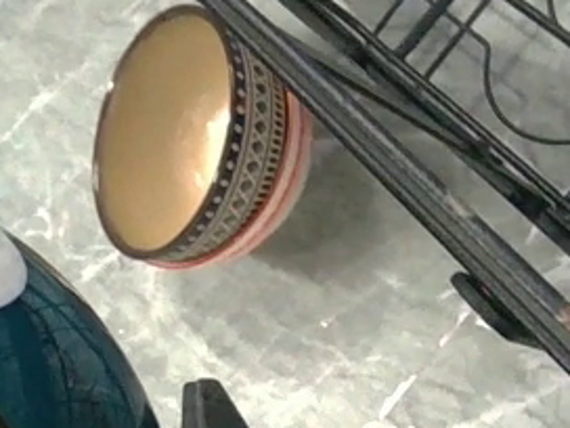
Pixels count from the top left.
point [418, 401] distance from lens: 15.3 inches.
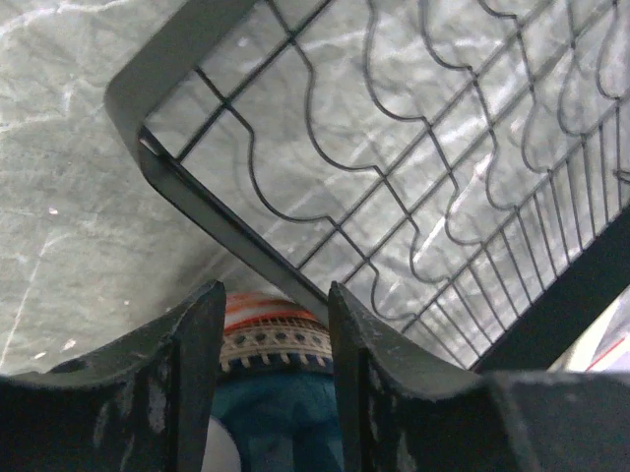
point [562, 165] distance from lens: 14.4 inches.
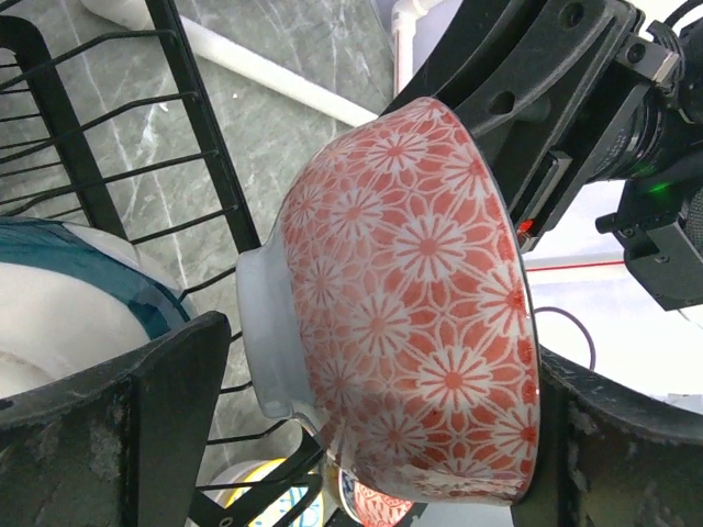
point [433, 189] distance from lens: 3.7 inches.
